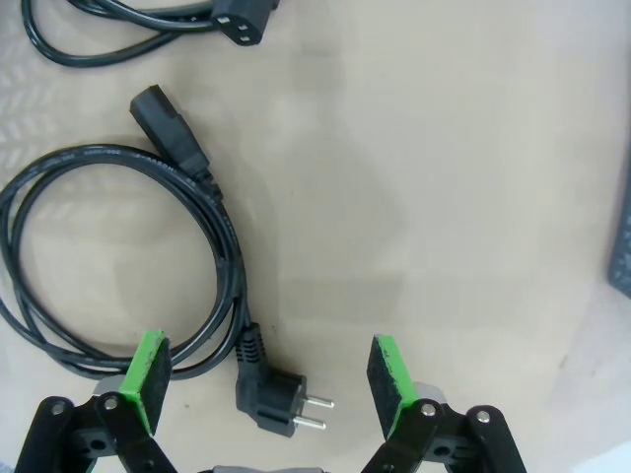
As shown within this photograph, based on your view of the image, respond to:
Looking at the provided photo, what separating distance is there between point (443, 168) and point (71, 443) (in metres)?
0.19

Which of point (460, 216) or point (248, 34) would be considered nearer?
point (248, 34)

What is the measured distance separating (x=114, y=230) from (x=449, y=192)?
0.18 metres

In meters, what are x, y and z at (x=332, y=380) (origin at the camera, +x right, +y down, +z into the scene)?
(0.010, 0.084, 0.210)

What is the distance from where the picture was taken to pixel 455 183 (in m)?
0.18

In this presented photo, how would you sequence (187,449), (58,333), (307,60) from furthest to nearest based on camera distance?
(187,449), (58,333), (307,60)

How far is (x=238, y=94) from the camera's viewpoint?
155 mm

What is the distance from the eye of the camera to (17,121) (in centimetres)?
14.3

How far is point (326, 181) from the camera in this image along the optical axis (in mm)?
172

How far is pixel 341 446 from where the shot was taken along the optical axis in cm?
23.1

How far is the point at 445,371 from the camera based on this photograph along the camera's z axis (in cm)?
21.7

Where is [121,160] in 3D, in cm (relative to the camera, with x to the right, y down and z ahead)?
(-8.4, -3.7, 13.7)

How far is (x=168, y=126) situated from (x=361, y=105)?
3.51 inches

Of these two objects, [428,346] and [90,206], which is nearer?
[90,206]

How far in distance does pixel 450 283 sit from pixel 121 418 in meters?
0.18

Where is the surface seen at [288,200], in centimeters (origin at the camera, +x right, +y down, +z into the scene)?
(-1.3, -2.1, 17.3)

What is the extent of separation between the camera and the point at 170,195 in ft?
0.55

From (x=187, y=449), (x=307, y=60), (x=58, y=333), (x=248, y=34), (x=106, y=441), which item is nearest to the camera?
(x=106, y=441)

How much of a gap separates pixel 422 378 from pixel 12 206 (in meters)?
0.28

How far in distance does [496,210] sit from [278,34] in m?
0.15

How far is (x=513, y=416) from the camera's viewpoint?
24.3 cm

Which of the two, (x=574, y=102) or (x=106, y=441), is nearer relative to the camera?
(x=106, y=441)

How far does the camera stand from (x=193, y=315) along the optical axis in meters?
0.19
